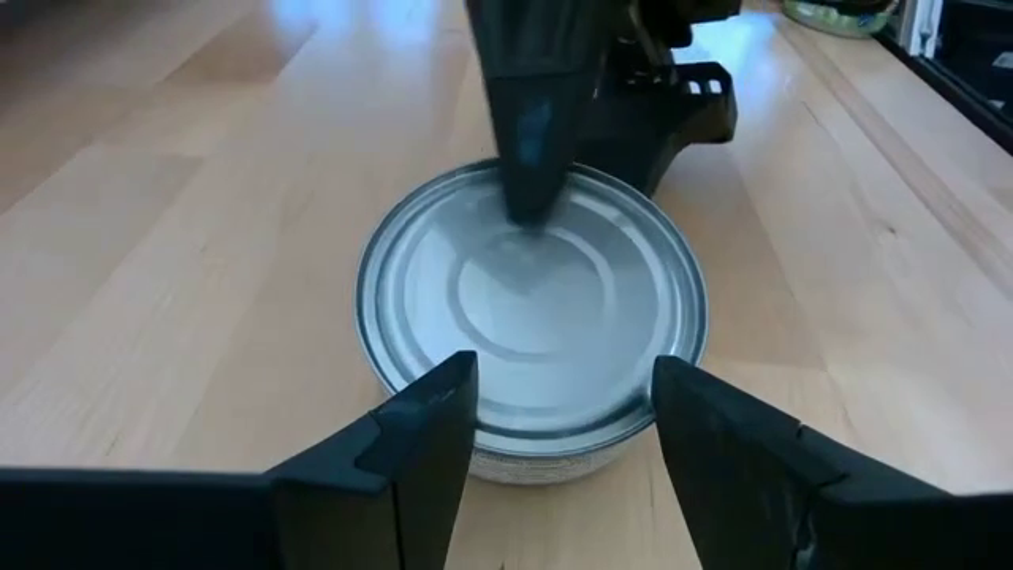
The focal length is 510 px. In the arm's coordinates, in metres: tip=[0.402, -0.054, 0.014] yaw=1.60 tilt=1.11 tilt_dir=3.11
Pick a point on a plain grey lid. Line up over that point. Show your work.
Plain grey lid: pixel (531, 301)
Spot straight below the gripper: (556, 385)
Gap right in the picture ≈ -0.005 m
Gap up in the picture ≈ 0.021 m
Picture right, in the arm's axes = (cos(yaw), sin(yaw)) = (cos(1.60), sin(1.60)) = (-0.029, 1.000)
Picture up, in the arm's axes = (-sin(yaw), cos(yaw)) = (-1.000, -0.029)
Move = gap right × picture right + gap up × picture up = -0.005 × (-0.029, 1.000) + 0.021 × (-1.000, -0.029) = (-0.021, -0.006) m
New position = tip + move = (0.402, -0.054) + (-0.021, -0.006) = (0.381, -0.060) m
Distance to move = √((-0.021)² + (-0.006)²) = 0.022 m
Lined up to begin with (within 0.02 m)? 0.022 ≥ 0.02, so no
